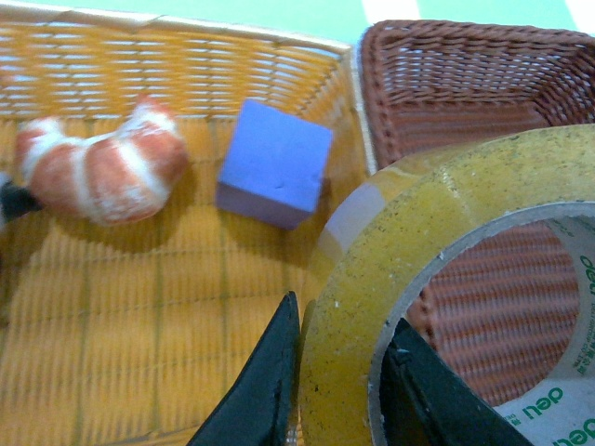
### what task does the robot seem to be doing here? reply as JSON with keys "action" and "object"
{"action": "pick and place", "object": "yellow ring"}

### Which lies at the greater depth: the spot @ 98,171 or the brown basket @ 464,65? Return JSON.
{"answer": "brown basket"}

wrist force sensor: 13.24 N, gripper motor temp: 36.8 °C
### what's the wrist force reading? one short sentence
The wrist force sensor reads 13.24 N.

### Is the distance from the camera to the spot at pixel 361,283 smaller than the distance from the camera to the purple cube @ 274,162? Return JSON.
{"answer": true}

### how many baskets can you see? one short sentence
There are two baskets in view.

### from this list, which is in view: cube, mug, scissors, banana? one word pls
Cube

